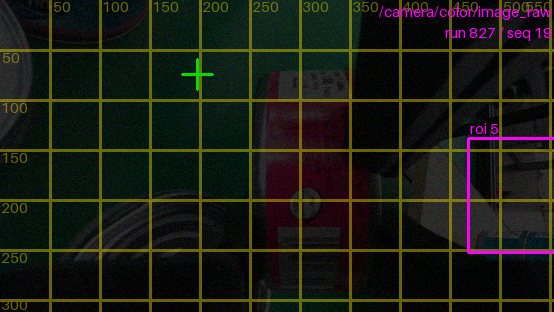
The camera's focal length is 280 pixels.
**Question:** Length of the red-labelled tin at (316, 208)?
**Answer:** Roughly 69 mm.

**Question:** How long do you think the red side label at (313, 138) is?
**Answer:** Roughly 68 mm.

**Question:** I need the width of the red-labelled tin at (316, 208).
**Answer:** Roughly 34 mm.

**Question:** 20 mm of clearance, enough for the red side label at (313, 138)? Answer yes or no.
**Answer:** No.

